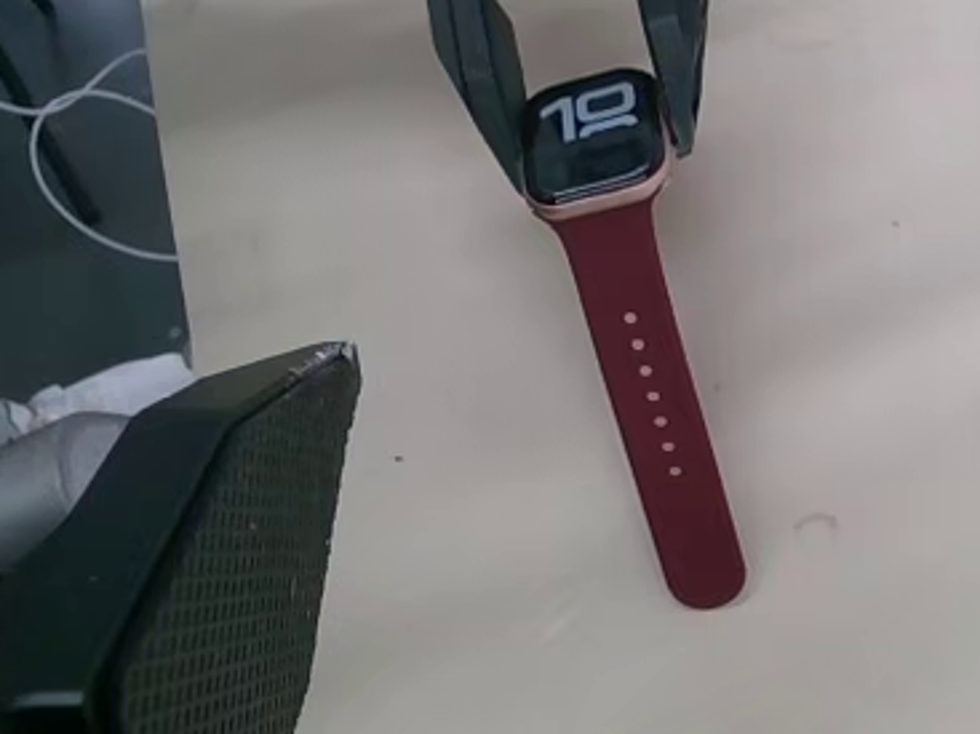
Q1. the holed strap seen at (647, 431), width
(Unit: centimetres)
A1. 1.9 cm

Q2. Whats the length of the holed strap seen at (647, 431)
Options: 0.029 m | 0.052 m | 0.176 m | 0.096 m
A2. 0.096 m

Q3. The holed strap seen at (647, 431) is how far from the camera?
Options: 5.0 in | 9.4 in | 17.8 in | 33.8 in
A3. 9.4 in

